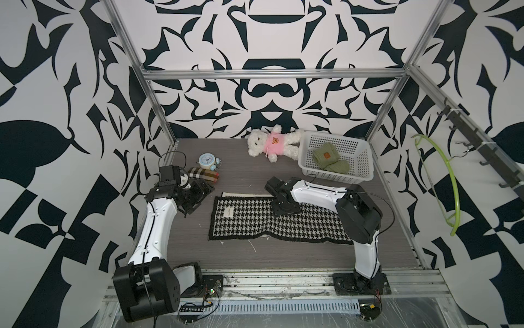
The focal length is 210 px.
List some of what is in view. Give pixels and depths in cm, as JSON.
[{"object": "white teddy bear pink shirt", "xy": [274, 143], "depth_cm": 109.3}, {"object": "small blue alarm clock", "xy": [206, 160], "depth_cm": 106.5}, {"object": "white plastic basket", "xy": [346, 158], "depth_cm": 112.6}]
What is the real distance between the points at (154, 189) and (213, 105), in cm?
62.9
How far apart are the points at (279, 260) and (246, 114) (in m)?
0.736
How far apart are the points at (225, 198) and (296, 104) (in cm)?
60.4
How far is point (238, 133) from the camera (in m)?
1.236
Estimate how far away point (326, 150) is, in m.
1.052
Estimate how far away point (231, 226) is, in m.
0.877
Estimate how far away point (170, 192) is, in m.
0.563
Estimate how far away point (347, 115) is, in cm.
114.0
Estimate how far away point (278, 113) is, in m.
1.130
